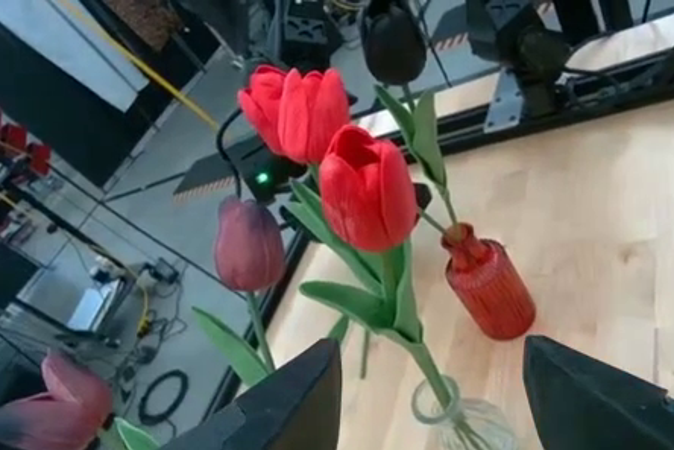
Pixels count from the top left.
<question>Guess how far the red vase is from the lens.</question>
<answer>42.6 cm</answer>
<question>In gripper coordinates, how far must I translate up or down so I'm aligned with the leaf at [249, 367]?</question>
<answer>7.2 cm down</answer>
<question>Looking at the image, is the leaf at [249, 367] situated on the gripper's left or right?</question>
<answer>left</answer>
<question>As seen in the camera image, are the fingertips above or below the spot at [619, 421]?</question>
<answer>above</answer>
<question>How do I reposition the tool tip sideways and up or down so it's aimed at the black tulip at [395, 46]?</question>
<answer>0.5 cm left, then 8.2 cm up</answer>
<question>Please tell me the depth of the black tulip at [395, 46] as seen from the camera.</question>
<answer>25.4 cm</answer>
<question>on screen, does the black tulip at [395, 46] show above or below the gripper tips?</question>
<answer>above</answer>
